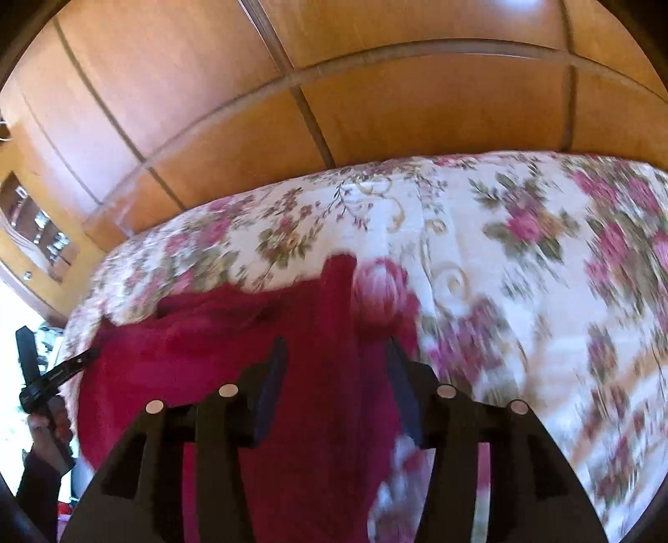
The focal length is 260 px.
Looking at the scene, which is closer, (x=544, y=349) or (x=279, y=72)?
(x=544, y=349)

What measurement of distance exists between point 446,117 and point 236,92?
29.8 centimetres

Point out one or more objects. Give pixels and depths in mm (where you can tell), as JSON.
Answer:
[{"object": "glass-fronted cabinet", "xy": [37, 234]}, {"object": "red cloth", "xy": [208, 355], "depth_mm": 189}]

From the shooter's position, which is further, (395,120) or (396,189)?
(395,120)

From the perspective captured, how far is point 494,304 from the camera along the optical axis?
14.8cm

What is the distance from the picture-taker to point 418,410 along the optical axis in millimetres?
70

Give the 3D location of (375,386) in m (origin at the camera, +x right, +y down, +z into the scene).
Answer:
(0.024, 0.063, 0.142)

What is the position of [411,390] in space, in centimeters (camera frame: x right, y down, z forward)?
(2.6, 3.7, 7.9)

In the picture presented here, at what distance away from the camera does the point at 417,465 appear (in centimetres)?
11.1

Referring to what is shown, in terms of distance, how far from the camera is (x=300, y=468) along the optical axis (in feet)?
0.39

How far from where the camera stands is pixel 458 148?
29.6cm

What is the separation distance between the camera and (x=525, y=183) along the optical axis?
0.613 ft

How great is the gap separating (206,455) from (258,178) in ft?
1.47

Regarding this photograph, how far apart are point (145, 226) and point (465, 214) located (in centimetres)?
79.6

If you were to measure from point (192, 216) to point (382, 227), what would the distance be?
1.235 ft

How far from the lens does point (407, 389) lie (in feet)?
0.27

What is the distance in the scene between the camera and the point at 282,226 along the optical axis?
27.3 centimetres
